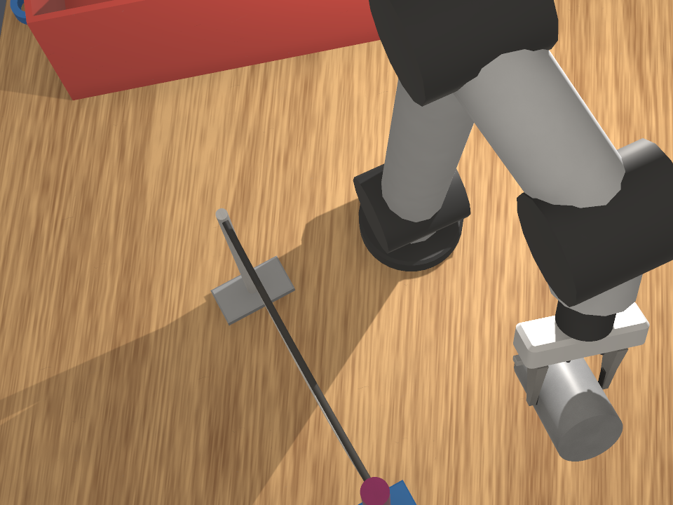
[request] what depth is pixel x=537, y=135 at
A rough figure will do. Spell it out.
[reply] ninety-four centimetres
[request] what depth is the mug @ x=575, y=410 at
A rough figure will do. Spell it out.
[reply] one hundred eleven centimetres
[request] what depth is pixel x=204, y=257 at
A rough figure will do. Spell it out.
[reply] one hundred sixty-one centimetres
